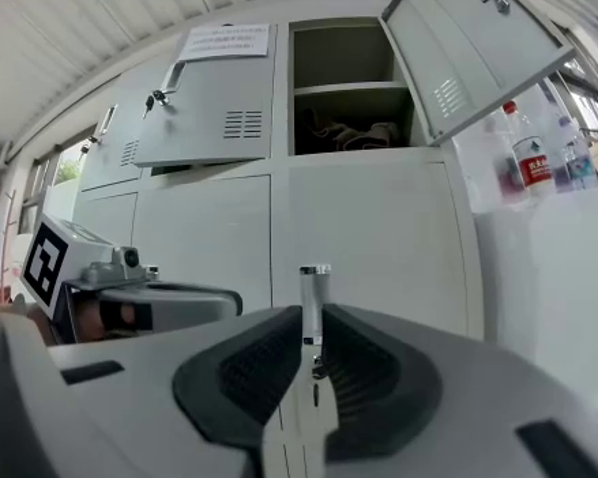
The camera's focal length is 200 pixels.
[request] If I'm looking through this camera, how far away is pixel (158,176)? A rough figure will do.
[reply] Estimated at 14 inches.
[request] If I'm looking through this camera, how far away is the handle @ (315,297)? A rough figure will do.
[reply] Estimated at 11 inches.
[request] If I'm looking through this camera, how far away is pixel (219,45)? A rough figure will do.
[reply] Estimated at 14 inches.
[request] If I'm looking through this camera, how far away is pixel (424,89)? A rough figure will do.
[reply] Estimated at 11 inches.
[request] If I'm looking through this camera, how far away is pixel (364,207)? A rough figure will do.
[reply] Estimated at 12 inches.
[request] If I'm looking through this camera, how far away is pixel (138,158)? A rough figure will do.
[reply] Estimated at 12 inches.
